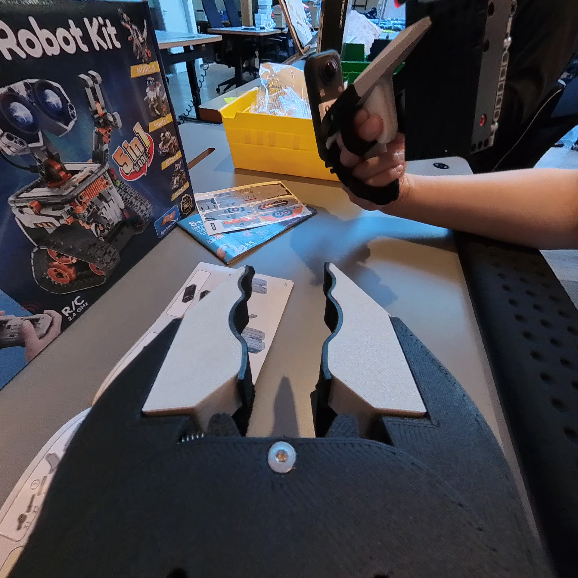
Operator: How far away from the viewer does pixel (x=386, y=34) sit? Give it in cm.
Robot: 130.1 centimeters
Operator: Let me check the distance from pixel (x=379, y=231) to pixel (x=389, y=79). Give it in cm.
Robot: 20.5 centimeters
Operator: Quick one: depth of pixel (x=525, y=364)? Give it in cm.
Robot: 21.5 centimeters
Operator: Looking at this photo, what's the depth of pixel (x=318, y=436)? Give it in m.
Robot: 0.192 meters
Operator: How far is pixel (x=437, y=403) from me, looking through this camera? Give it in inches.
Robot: 2.5 inches
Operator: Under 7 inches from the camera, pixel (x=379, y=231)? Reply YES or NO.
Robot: NO
